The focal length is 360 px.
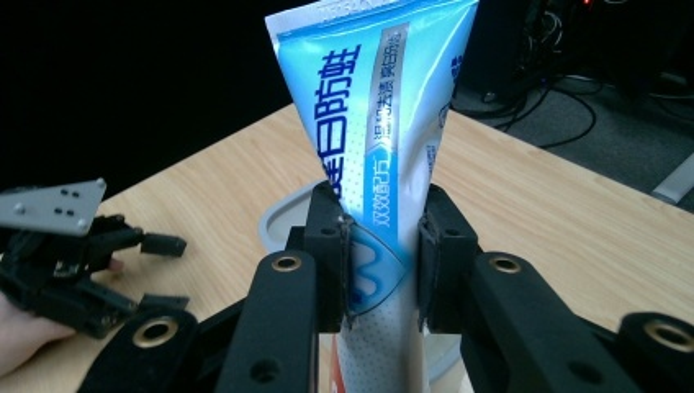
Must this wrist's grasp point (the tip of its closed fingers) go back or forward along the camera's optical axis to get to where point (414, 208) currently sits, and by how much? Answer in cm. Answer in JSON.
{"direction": "back", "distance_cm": 2.7}

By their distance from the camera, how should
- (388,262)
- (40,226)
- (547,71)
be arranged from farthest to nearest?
(547,71) → (40,226) → (388,262)

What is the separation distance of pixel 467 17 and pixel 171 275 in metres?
0.363

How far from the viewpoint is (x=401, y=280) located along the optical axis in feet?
0.282

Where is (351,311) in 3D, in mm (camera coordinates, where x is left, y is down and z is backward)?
(-1, 28, -88)

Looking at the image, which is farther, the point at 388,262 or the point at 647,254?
the point at 647,254

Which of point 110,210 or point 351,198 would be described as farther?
point 110,210

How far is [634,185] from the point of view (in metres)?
1.201

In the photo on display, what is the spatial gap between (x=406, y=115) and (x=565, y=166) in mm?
393

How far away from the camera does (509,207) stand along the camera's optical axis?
1.205 feet

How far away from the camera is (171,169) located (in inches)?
18.78

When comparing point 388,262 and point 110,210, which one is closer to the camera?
point 388,262

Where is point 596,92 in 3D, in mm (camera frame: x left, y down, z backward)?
(-1126, -467, -1588)

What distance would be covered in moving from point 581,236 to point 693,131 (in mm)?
1528

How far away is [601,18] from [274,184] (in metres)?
1.801

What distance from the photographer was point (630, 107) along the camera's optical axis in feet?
4.913

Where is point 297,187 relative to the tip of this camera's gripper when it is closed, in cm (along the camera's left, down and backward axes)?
(6.7, -1.7, -31.0)

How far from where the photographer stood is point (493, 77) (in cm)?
151.2

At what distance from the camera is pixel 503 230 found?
348mm

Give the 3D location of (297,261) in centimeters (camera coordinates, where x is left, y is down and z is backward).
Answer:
(1.0, 1.3, -7.4)

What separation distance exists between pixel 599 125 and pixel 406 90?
171.1 cm

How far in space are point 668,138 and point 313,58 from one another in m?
1.768

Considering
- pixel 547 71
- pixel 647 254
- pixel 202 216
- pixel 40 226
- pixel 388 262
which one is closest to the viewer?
pixel 388 262

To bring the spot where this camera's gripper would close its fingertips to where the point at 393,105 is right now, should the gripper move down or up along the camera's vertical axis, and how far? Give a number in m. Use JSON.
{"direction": "up", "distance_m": 0.028}

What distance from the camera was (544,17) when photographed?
5.024 ft

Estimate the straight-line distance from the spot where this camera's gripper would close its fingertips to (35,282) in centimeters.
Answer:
27.4

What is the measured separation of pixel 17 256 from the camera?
0.248 meters
